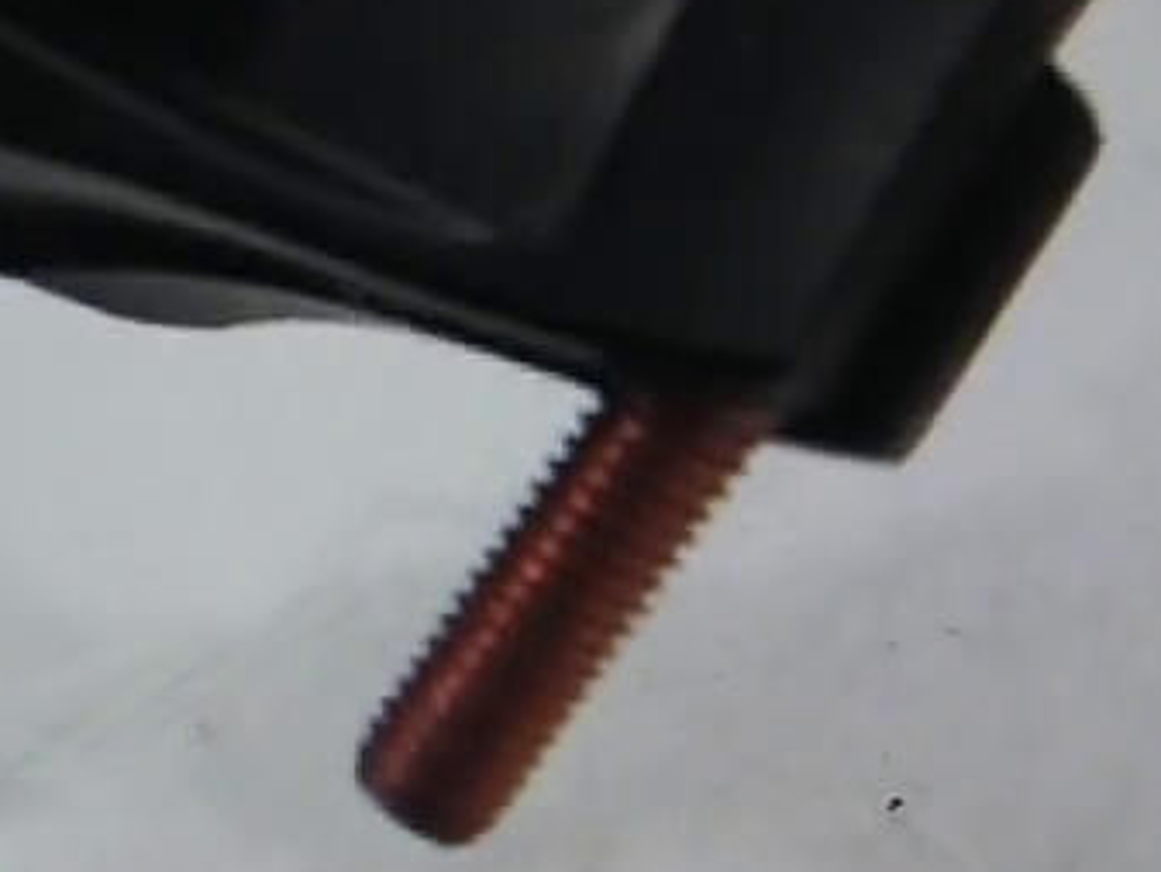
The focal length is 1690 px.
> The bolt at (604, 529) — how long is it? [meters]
I'd guess 0.025 meters.
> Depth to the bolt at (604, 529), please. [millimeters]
The depth is 79 millimeters.
